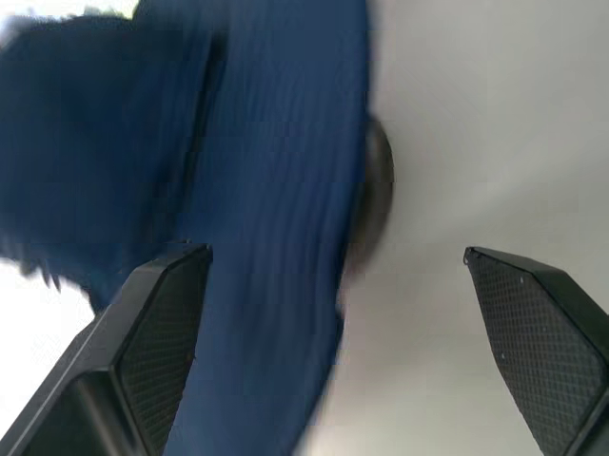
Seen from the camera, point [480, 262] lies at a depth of 97 mm.
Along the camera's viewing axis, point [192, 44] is 154 mm out.
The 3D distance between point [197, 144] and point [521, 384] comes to 138 mm.
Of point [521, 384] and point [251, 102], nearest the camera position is point [521, 384].
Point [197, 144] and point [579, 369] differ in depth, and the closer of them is point [579, 369].
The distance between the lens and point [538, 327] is 72 mm.
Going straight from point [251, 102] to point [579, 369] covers 132 mm.
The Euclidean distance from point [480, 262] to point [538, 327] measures 27 mm.
